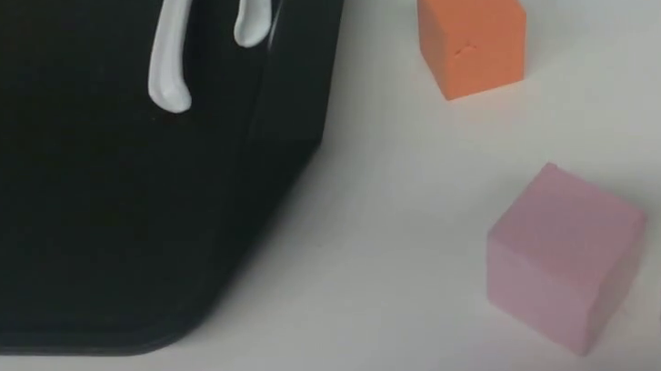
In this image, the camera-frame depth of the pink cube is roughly 22cm.
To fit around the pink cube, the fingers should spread 4cm.
